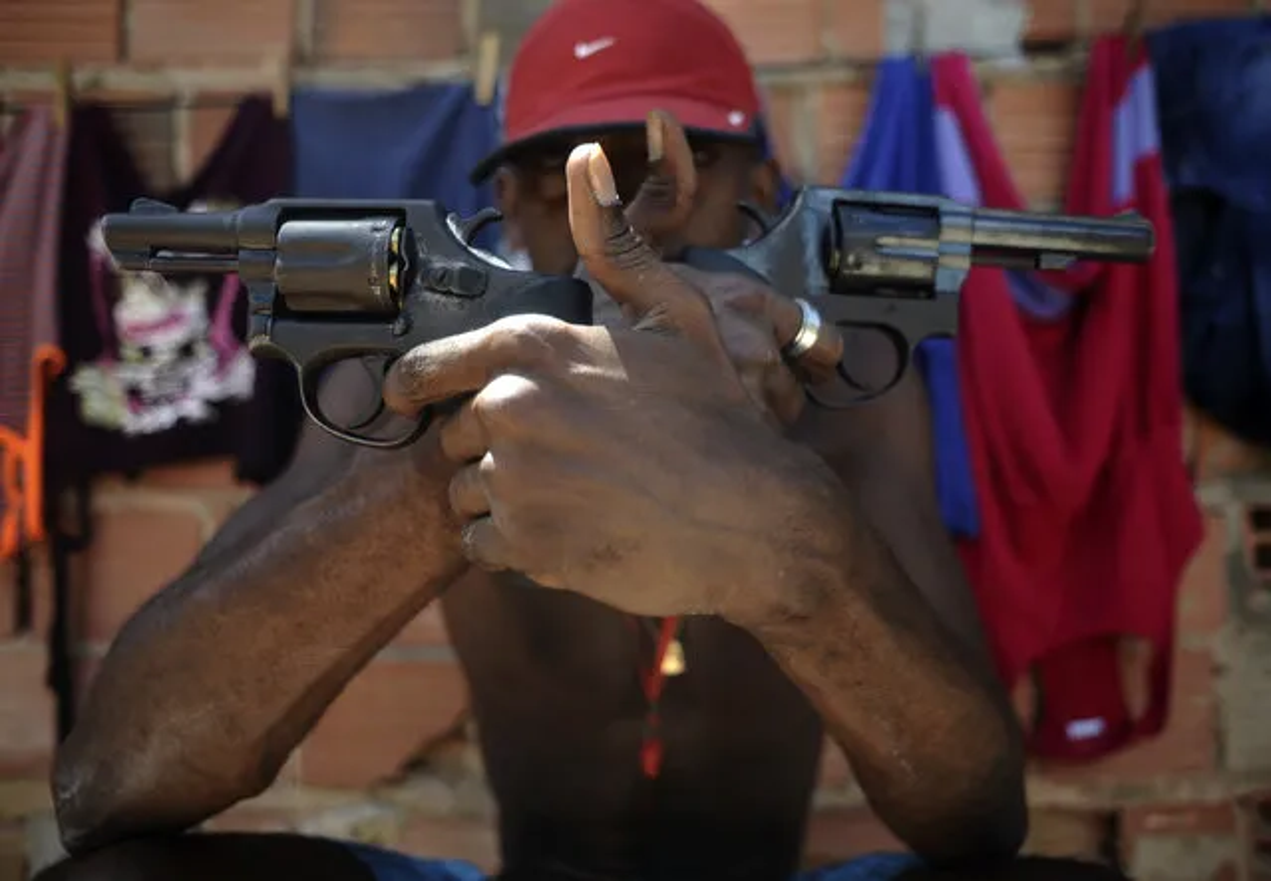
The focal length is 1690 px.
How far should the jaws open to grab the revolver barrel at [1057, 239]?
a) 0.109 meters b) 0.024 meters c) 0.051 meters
b
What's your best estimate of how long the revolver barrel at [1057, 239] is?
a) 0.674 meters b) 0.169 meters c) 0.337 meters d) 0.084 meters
d
